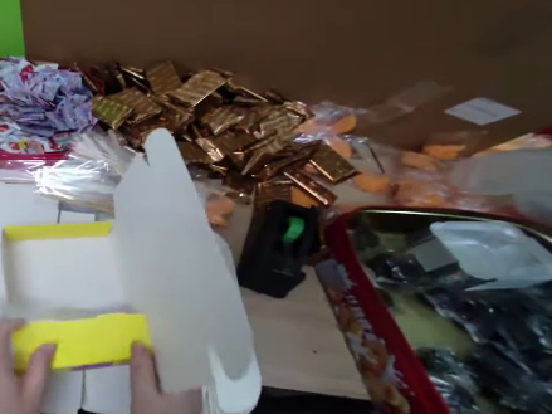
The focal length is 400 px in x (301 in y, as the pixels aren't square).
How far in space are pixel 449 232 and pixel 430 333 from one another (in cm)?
17.3

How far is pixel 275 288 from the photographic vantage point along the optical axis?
550mm

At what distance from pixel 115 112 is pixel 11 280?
0.354 meters

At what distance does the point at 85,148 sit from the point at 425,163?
1.908 ft

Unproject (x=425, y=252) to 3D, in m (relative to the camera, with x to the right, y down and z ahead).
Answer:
(0.165, 0.075, 0.657)

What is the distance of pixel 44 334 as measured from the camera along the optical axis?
326 mm

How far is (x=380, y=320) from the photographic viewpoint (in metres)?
0.534

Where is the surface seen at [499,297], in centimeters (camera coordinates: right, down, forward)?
(25.4, 15.2, 72.1)

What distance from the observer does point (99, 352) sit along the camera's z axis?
0.344 meters

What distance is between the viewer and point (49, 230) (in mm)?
424

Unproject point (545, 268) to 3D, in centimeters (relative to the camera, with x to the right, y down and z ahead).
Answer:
(28.6, 9.6, 70.0)

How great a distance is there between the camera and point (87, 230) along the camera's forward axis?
1.499ft

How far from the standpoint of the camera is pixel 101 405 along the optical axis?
36.5 cm

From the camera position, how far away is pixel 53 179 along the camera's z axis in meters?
0.479

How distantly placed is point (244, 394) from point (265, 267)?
0.178 metres

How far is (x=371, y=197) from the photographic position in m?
0.774
